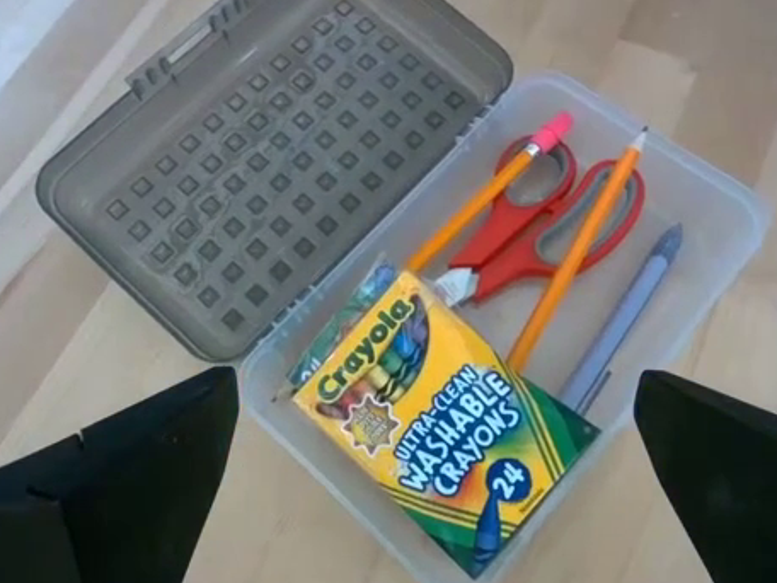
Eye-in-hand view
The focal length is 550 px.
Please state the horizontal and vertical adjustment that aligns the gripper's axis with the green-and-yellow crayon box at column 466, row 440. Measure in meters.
0.019 metres right and 0.060 metres down in the gripper's own frame.

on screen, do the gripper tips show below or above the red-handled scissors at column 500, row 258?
In the photo, the gripper tips are below the red-handled scissors at column 500, row 258.

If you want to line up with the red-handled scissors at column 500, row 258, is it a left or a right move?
Right, no doubt.

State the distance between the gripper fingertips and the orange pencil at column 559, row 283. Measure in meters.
It measures 0.154 metres.

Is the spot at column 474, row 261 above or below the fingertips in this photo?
The spot at column 474, row 261 appears above the fingertips in the photo.

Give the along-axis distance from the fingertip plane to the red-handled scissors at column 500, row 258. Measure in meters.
0.165 metres or so.

